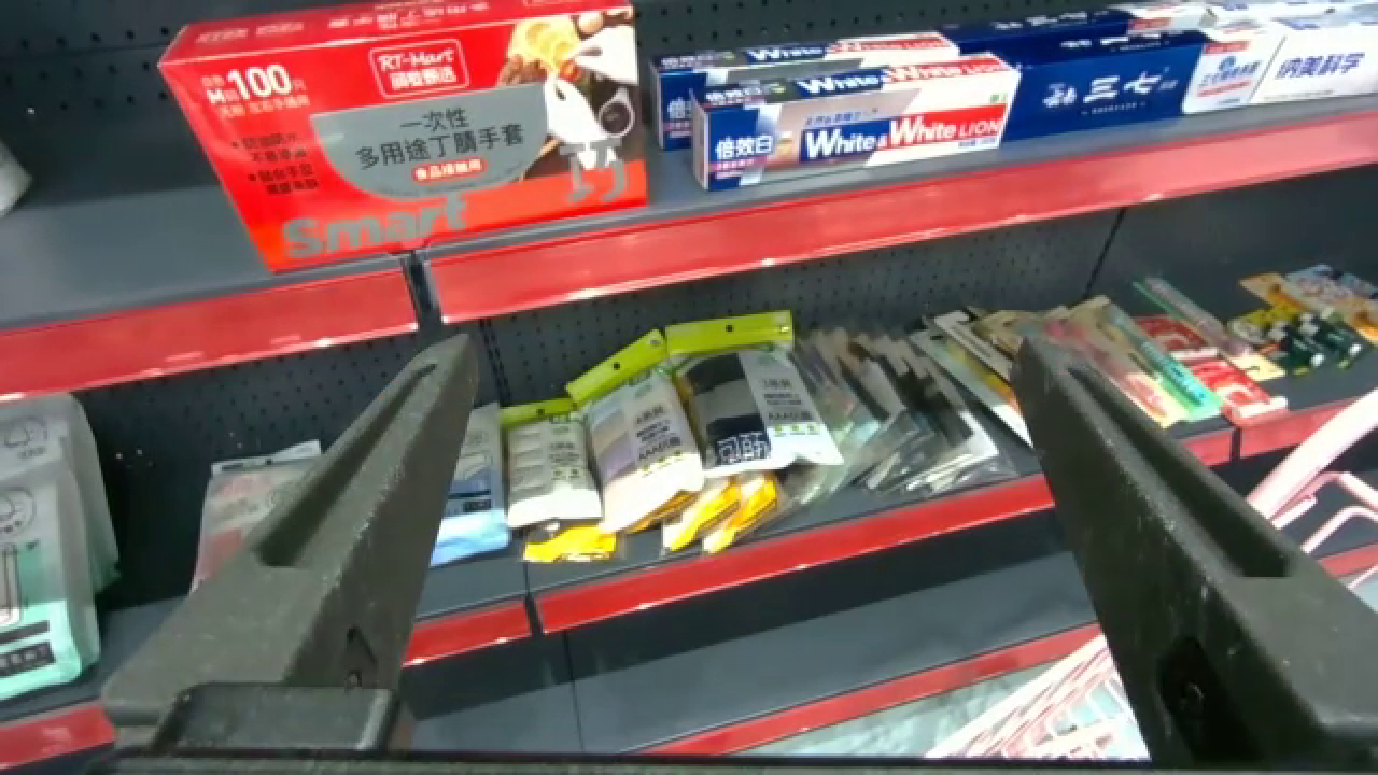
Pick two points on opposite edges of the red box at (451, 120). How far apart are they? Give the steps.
Physical size ≈ 23.3 cm
Endpoints: (207, 150), (639, 98)
Size in the image = √((639 − 207)² + (150 − 98)²) = 435 px
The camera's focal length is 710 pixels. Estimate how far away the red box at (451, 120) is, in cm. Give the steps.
Distance from the camera = focal length × physical size / size in the image = 710 × 23.3 / 435 = 38.0 cm
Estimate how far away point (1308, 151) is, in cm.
55.5
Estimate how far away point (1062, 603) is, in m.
1.073
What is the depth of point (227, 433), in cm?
85.4
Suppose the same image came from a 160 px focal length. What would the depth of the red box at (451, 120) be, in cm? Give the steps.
Distance from the camera = focal length × physical size / size in the image = 160 × 23.3 / 435 = 8.6 cm
